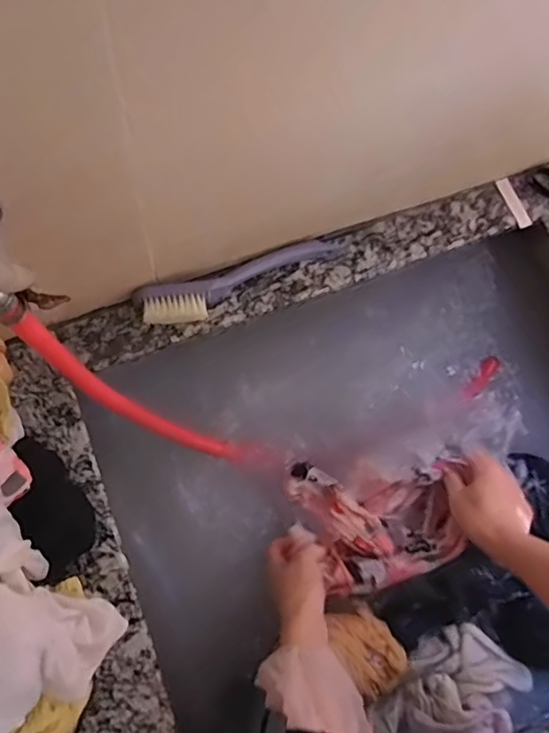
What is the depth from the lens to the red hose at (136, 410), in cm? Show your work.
Edges: (13, 324), (266, 469)
Actual size across the view ≈ 28.0 cm
Apparent size = √((266 − 13)² + (469 − 324)²) = 292 px
Focal length ≈ 590 px
Depth = focal length × actual size / apparent size = 590 × 28.0 / 292 = 56.6 cm
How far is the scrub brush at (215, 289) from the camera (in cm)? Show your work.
Edges: (135, 305), (343, 247)
Actual size across the view ≈ 22.3 cm
Apparent size = √((343 − 135)² + (305 − 247)²) = 216 px
Depth = focal length × actual size / apparent size = 590 × 22.3 / 216 = 60.9 cm
